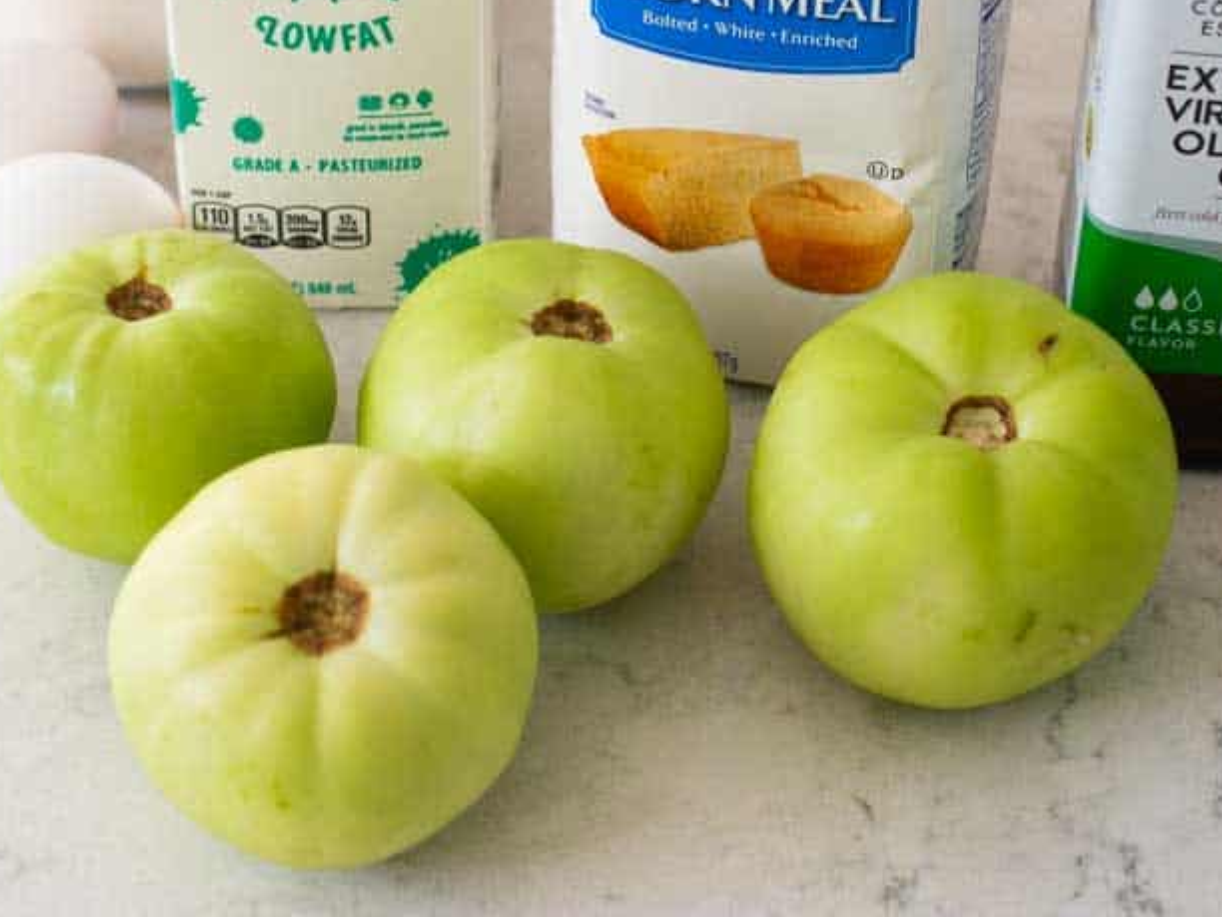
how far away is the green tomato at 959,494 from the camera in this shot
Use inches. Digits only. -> 33.2
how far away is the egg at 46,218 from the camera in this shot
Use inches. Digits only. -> 37.6
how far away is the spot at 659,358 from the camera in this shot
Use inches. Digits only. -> 34.7
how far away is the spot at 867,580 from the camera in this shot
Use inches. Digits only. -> 33.5
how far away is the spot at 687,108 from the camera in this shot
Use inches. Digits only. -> 37.1
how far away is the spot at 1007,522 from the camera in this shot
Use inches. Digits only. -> 33.3
